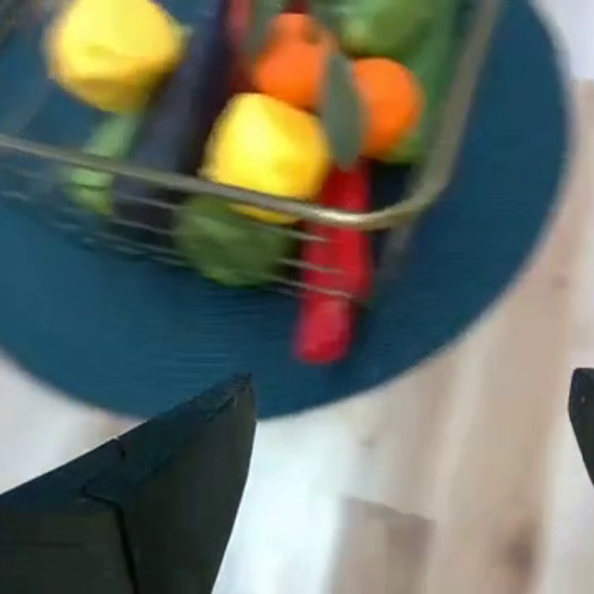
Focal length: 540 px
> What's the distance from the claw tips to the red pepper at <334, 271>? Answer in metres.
0.134
